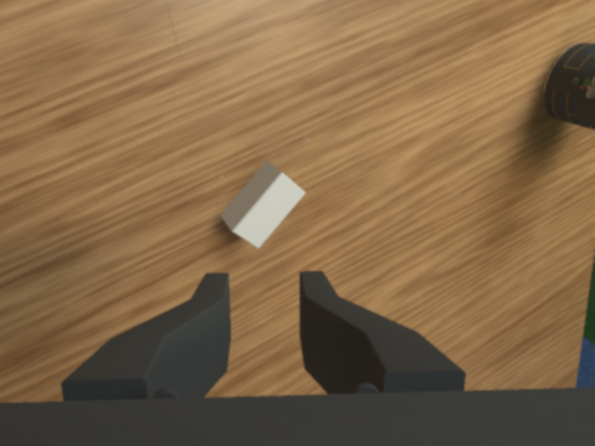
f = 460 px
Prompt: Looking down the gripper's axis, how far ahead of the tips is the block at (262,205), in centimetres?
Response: 10.4 centimetres

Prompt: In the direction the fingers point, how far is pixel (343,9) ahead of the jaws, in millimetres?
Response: 124 millimetres

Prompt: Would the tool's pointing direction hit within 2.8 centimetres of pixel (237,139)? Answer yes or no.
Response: no

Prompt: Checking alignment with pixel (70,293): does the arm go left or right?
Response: left

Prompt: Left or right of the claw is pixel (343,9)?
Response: right

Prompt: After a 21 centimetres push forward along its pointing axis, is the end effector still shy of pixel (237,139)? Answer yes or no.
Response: no

